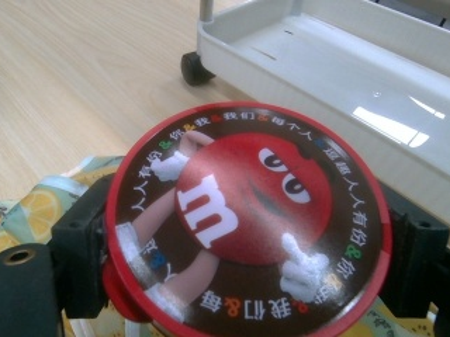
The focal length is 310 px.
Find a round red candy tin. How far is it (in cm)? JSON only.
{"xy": [246, 218], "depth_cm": 7.3}
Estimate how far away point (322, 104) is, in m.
0.225
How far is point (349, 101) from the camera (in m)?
0.287
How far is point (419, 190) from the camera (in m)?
0.206
